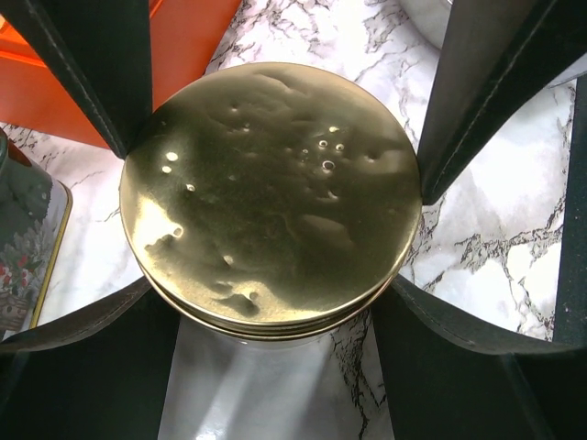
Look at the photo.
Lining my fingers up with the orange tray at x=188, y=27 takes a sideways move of five centimetres left.
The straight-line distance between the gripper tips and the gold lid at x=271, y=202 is six centimetres.
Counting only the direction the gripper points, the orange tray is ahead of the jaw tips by ten centimetres.
